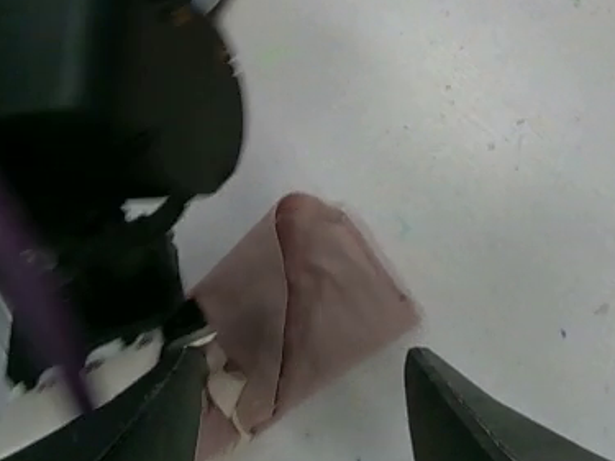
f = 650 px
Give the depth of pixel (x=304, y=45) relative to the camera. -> Pixel (x=304, y=45) sits about 38.8 cm away.
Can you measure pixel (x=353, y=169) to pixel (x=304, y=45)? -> It comes to 8.7 cm.
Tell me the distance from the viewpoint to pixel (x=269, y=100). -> Its depth is about 39.0 cm.
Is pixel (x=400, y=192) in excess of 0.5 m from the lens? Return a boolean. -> False
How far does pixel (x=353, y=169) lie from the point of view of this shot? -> The camera is 35.9 cm from pixel (x=353, y=169).
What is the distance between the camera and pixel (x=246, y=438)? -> Roughly 35.6 cm from the viewpoint.
